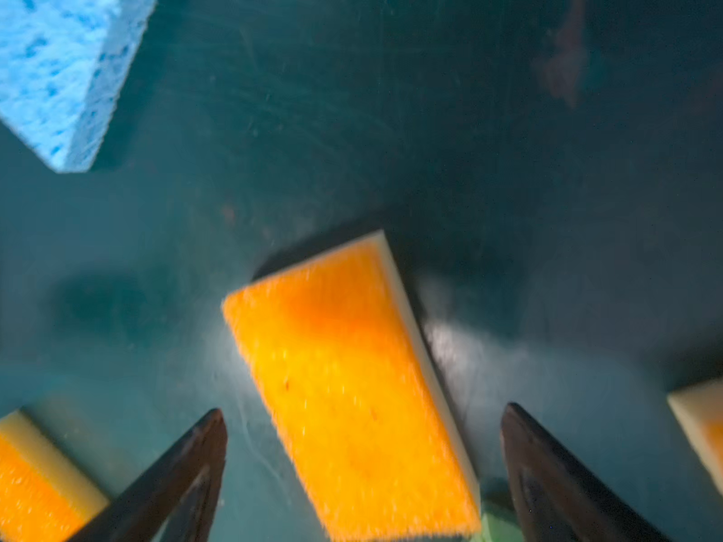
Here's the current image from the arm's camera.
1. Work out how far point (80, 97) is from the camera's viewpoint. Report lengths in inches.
4.7 inches.
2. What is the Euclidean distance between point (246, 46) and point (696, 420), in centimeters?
Around 20.3 centimeters, point to point.
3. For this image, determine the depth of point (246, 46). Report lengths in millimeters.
Depth: 113 millimeters.
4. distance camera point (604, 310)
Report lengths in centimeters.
The camera is 11.2 centimeters from point (604, 310).
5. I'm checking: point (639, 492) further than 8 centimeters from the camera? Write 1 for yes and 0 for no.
1
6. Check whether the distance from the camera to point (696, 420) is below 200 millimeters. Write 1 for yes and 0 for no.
1
